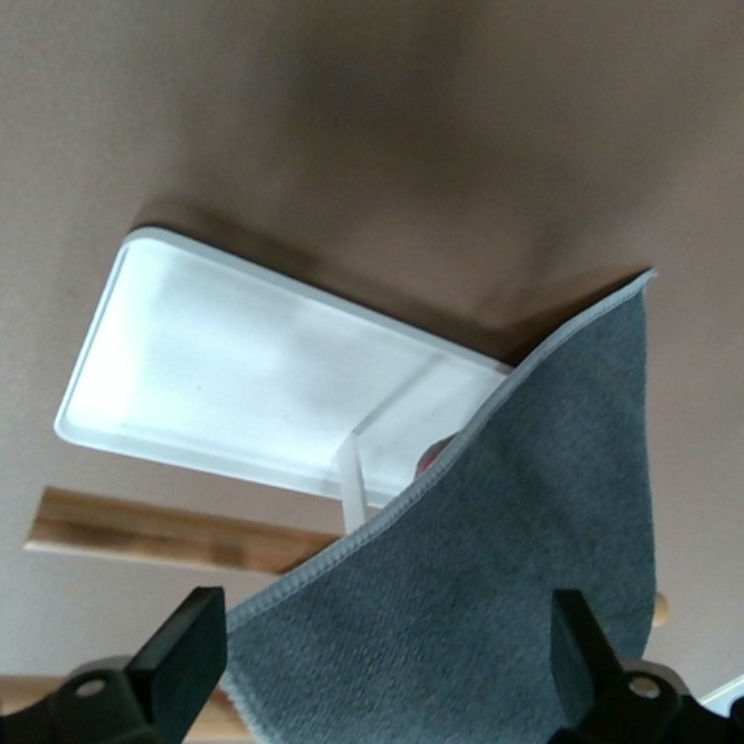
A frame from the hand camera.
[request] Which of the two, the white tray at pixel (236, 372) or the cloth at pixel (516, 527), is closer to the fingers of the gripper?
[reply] the cloth
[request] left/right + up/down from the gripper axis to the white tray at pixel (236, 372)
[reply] 6.9 cm left; 5.7 cm up
